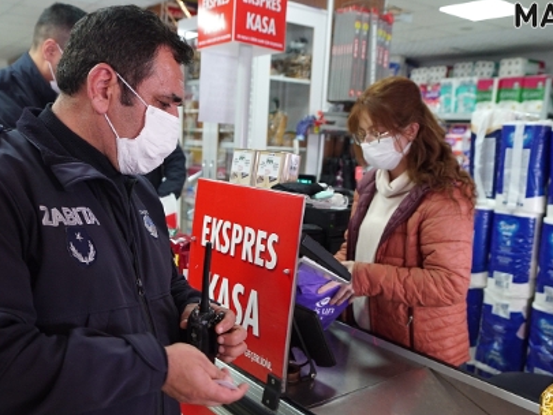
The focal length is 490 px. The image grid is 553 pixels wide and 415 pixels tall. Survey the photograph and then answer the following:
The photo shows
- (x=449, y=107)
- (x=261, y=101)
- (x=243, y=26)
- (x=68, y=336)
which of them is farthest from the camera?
(x=449, y=107)

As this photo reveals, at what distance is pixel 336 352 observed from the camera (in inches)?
62.7

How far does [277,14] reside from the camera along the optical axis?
288 centimetres

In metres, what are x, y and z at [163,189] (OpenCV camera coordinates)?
(-0.78, -0.13, 3.35)

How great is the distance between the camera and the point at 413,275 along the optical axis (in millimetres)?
1582

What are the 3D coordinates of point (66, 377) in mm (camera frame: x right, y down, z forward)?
(-324, 261, 755)

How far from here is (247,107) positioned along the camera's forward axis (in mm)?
3089

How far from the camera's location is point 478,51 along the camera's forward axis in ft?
31.6

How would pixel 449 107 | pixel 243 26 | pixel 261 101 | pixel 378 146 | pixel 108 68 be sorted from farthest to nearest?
pixel 449 107
pixel 261 101
pixel 243 26
pixel 378 146
pixel 108 68

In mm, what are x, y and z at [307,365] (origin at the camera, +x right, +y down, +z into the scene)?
(91, 460, 1438)

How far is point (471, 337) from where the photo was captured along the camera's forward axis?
3.53 meters

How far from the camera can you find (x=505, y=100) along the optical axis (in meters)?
8.09

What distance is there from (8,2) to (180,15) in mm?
3001

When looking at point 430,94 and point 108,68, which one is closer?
point 108,68

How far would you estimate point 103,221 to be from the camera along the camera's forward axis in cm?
94

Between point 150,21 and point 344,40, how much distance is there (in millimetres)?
3384

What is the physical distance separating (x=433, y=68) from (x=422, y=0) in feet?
9.83

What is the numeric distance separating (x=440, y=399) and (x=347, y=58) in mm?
3262

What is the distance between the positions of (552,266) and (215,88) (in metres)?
2.34

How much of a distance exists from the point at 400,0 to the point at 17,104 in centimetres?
570

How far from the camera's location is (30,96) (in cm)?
214

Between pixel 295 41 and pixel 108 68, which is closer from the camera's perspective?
pixel 108 68

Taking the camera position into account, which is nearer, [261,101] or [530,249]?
[530,249]
